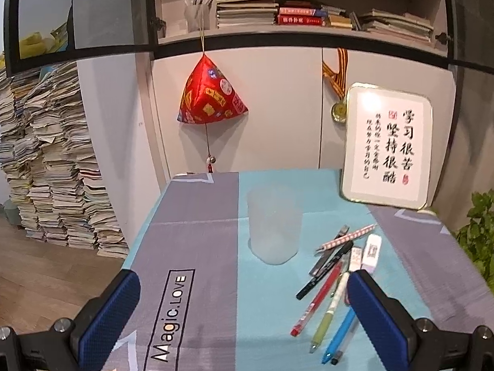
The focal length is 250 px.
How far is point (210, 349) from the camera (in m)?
0.24
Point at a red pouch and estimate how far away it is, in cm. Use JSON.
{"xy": [210, 99], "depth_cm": 57.9}
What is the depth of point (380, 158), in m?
0.44
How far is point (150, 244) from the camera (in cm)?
39.5
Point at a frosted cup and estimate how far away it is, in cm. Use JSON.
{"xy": [271, 239], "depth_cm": 32.5}
